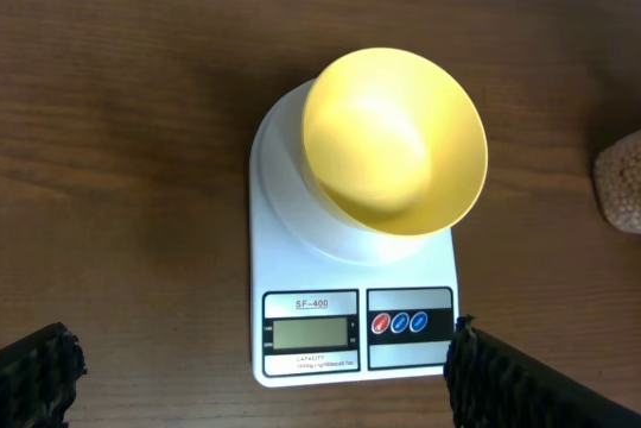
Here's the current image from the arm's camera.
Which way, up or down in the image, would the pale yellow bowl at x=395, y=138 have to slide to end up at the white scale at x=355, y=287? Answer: down
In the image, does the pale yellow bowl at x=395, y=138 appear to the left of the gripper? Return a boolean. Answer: False
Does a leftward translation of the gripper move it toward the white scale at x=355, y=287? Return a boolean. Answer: False
